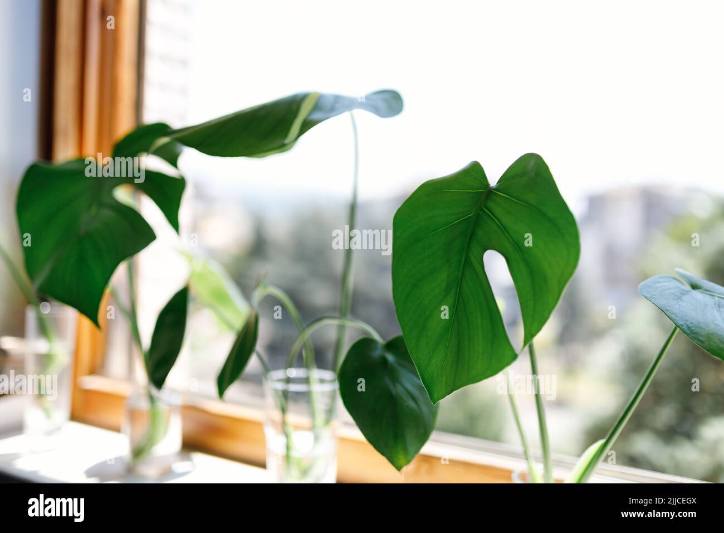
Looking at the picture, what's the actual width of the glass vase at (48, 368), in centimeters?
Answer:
5.9 cm
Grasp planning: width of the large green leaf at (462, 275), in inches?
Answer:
5.2 in
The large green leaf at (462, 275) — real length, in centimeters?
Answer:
18.7 cm
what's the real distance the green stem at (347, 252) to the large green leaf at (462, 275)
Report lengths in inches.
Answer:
7.5 in
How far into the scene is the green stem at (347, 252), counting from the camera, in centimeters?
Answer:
70.4 cm
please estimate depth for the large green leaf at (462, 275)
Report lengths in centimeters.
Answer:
53.6 cm
